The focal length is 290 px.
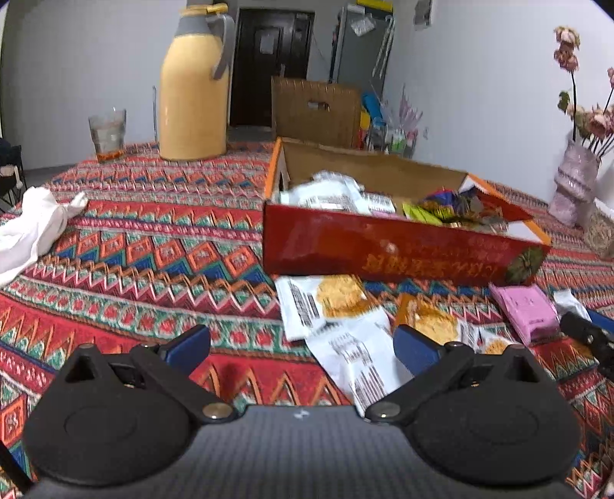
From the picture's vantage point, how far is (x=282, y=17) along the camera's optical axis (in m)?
3.332

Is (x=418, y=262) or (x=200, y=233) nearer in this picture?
(x=418, y=262)

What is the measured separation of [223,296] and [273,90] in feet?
3.331

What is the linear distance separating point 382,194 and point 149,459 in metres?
0.458

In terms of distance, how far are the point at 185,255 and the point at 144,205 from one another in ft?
0.455

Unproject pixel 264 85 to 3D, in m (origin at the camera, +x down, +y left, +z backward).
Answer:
(-2.762, 0.618, -4.020)

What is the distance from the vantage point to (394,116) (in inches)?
90.13

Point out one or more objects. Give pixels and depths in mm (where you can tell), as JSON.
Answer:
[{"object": "pink vase", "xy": [573, 184]}, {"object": "yellow thermos", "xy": [193, 88], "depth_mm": 418}, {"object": "red cardboard box", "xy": [383, 253], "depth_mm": 237}, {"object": "pink packet", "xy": [525, 307], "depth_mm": 215}, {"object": "glass", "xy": [108, 134]}]

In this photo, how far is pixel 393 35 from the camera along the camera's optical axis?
2163 mm

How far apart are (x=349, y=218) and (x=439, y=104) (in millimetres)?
1840

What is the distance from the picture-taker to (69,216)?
0.909 feet

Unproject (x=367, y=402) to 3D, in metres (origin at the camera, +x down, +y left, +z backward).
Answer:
(0.082, -0.036, -0.145)

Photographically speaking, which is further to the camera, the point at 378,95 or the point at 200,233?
the point at 378,95

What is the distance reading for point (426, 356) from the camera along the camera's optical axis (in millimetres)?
103

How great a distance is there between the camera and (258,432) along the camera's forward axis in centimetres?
5.2

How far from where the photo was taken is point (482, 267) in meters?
0.252

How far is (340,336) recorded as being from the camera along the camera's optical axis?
0.177 metres

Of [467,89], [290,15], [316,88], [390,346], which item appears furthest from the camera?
[290,15]
